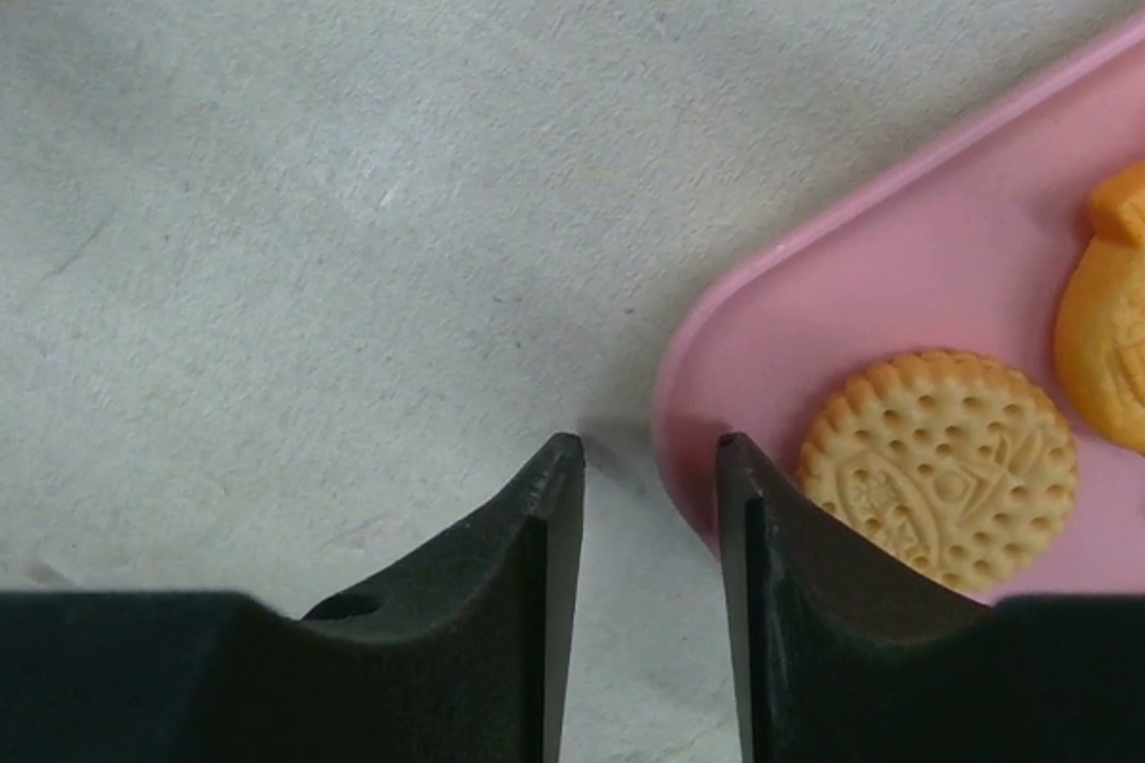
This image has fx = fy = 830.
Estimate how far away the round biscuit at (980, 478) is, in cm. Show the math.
Real size ≈ 4.7 cm
Endpoints: (838, 389), (1063, 531)
Size in the image = √((1063 − 838)² + (531 − 389)²) = 266 px
Distance from the camera = focal length × real size / size in the image = 830 × 4.7 / 266 = 14.7 cm
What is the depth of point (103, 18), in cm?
12.9
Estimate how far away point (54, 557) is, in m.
0.18
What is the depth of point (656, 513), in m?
0.16
